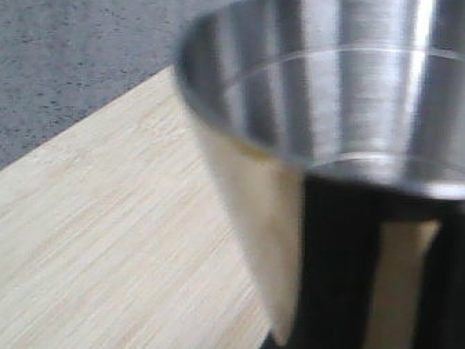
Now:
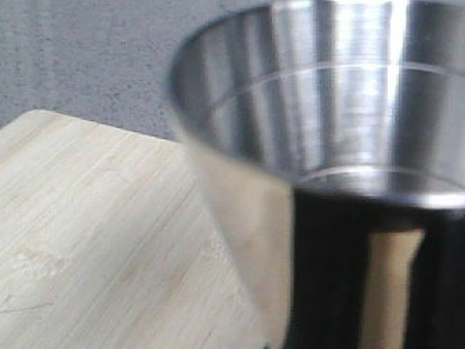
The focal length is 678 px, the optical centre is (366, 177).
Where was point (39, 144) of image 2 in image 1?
hidden
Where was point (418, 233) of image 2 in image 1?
moved
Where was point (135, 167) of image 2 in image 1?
hidden
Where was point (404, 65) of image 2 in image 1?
moved
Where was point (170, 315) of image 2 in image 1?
hidden
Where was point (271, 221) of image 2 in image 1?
moved
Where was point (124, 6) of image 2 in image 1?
out of view
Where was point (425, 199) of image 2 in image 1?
moved
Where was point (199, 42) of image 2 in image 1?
on the gripper
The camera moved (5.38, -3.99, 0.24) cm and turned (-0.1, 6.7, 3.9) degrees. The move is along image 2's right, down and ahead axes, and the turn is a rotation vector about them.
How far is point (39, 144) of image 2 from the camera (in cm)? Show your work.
Match in image 1: hidden, so can't triangulate
Depth by eye ~ 31.5 cm
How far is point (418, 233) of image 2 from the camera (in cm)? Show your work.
Match in image 1: it moved, so can't triangulate
Depth by eye ~ 5.8 cm
